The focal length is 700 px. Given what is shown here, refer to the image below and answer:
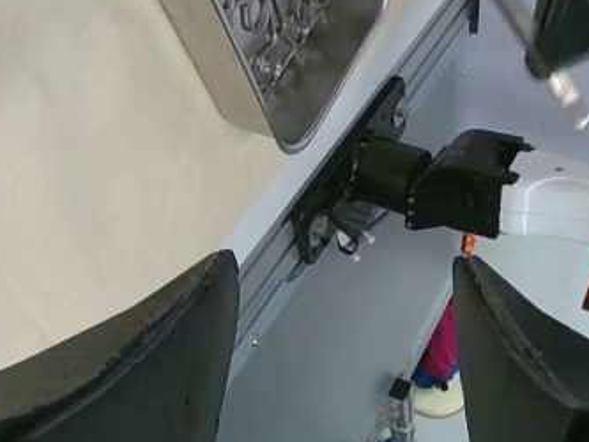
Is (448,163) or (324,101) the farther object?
(448,163)

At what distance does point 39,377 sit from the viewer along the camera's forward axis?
0.085m

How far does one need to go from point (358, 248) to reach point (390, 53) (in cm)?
19.7

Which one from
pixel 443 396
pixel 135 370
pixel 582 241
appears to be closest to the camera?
pixel 135 370

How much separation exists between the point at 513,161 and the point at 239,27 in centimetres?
25.1

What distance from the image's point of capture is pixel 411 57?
675 millimetres

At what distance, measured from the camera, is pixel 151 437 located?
0.096 meters

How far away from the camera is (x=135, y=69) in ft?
1.157

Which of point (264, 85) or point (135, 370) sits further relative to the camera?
point (264, 85)

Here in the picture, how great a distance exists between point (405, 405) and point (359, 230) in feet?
1.411

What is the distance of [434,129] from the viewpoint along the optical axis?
0.806 metres

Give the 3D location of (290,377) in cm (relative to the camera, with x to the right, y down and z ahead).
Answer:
(-0.2, 14.3, 65.2)

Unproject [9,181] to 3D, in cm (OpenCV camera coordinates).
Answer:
(-12.1, -1.7, 31.0)

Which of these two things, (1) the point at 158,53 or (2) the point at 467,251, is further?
(2) the point at 467,251

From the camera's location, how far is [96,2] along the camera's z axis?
31.8 cm

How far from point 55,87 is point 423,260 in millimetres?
694

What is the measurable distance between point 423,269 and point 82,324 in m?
0.644

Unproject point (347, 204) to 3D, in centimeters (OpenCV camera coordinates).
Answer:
(4.9, -1.5, 62.5)

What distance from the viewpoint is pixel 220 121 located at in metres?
0.430

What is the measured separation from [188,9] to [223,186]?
0.140 metres

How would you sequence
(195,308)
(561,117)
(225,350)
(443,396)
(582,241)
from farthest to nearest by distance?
(443,396) > (561,117) > (582,241) > (225,350) > (195,308)

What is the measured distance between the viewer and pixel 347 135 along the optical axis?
603 millimetres

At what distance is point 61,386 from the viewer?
0.268ft
